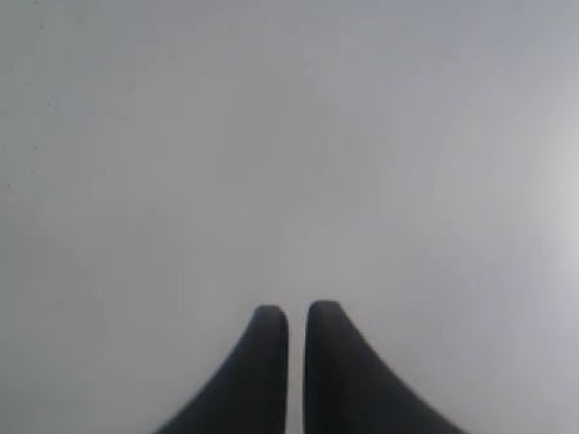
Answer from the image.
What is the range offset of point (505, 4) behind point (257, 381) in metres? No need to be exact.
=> 0.88 m
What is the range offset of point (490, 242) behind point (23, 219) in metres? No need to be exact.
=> 0.37 m
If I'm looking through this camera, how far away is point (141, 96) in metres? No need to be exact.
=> 0.72 m
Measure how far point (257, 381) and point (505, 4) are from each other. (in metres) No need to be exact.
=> 1.00 m
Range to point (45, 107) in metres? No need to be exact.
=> 0.67 m
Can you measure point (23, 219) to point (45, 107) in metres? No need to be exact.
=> 0.12 m
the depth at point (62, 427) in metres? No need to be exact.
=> 0.76 m
